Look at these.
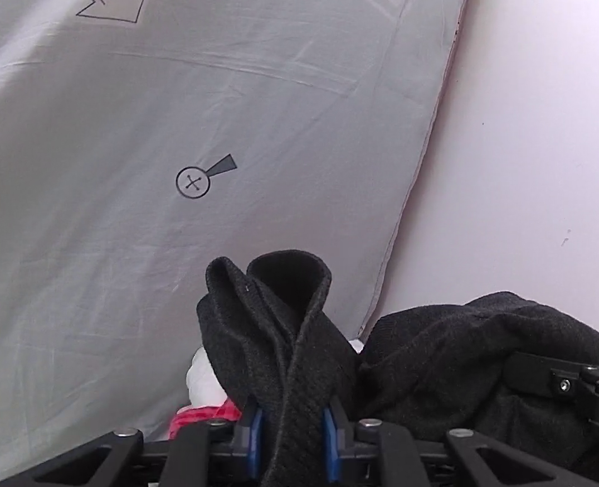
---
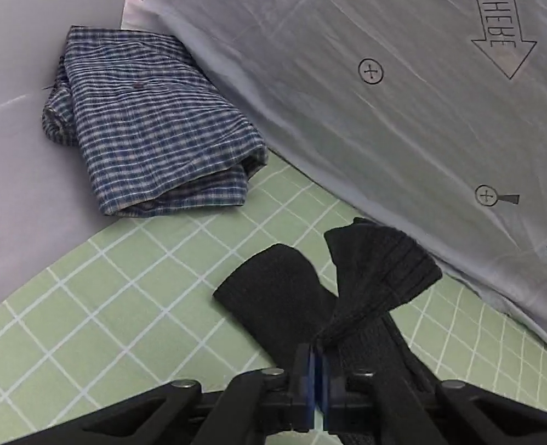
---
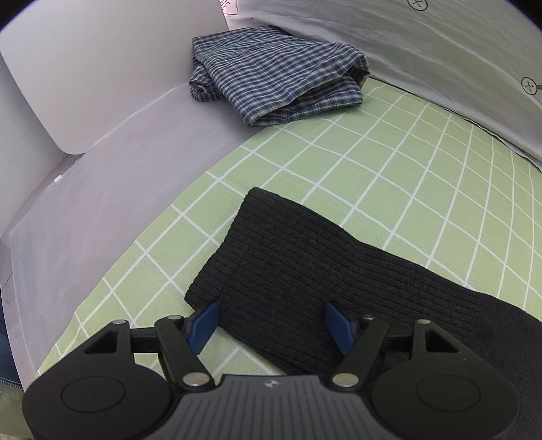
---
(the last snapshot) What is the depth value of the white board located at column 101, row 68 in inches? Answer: 9.9 in
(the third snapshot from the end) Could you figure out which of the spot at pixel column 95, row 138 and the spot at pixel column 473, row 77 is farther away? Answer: the spot at pixel column 473, row 77
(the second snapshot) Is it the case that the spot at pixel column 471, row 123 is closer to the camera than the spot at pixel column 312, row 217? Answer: yes
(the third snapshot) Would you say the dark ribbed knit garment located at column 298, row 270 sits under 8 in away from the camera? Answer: yes
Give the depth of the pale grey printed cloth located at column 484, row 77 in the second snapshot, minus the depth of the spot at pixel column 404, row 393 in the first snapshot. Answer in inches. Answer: 7.8 in
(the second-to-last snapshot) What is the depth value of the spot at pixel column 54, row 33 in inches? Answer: 16.7 in
